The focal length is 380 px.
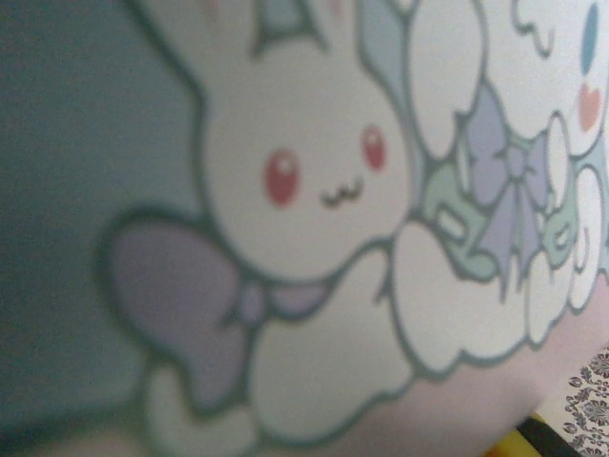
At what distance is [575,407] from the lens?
1.593ft

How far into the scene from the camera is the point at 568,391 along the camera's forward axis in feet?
1.609

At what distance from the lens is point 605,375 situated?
18.67 inches

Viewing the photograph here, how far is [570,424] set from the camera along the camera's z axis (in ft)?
1.591
